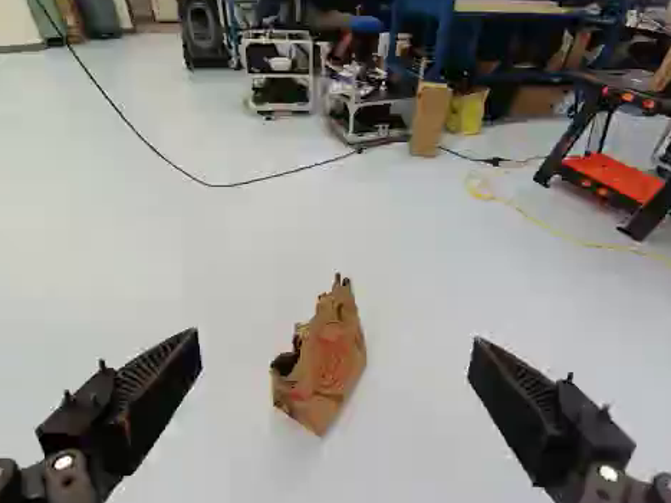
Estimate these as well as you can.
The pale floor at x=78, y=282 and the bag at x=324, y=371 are one hundred eighteen centimetres apart.
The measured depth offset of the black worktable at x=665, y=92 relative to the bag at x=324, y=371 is sixty-nine centimetres.
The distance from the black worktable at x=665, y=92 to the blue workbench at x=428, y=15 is one hundred forty-six centimetres.
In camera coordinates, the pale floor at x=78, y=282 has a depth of one hundred forty centimetres.
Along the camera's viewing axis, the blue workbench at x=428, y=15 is two hundred thirty-five centimetres out.
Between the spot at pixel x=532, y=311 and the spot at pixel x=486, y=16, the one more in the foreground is the spot at pixel x=532, y=311.
